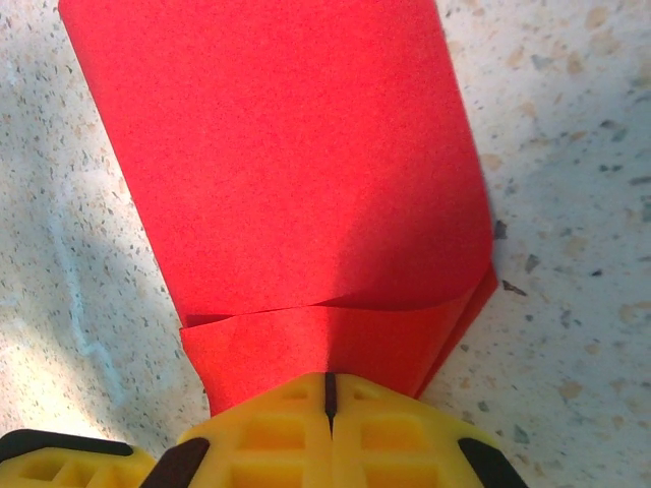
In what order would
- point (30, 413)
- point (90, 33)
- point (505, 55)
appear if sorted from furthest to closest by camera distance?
point (30, 413)
point (90, 33)
point (505, 55)

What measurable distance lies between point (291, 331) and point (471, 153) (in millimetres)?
59

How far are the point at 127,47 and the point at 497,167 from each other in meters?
0.097

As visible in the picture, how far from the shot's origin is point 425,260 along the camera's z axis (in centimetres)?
7.4

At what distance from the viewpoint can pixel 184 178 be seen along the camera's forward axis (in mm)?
106

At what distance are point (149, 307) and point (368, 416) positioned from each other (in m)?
0.093

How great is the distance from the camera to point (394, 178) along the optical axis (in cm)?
7.4

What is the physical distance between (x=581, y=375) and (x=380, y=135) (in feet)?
0.174

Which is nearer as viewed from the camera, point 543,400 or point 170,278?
point 543,400

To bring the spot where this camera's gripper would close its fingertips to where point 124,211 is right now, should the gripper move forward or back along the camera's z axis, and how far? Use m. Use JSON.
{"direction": "forward", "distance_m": 0.034}

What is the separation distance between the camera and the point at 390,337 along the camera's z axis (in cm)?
8.2

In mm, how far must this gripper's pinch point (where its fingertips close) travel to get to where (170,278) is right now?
62

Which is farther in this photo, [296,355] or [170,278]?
[170,278]

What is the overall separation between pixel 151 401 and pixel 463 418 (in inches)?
4.76

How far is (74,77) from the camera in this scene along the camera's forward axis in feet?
0.405

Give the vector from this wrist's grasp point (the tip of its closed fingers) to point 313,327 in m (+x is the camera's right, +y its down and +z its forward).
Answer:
(-0.004, -0.016, 0.000)

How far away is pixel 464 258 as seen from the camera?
0.070 meters

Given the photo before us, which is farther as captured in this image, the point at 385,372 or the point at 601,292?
the point at 385,372

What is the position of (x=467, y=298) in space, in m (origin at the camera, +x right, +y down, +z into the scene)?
(0.025, 0.009, 0.072)

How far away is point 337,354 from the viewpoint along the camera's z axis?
0.091 m

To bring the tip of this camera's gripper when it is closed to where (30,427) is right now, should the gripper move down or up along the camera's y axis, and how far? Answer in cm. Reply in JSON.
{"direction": "down", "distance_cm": 8.0}

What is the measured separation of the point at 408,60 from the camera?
66 mm

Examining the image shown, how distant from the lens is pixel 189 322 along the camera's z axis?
122mm

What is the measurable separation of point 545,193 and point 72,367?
20.8cm

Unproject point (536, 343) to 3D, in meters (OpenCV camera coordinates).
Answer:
(0.036, 0.016, 0.067)

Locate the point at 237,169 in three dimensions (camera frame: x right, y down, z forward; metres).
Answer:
(-0.021, -0.019, 0.095)

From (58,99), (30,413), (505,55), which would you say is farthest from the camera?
(30,413)
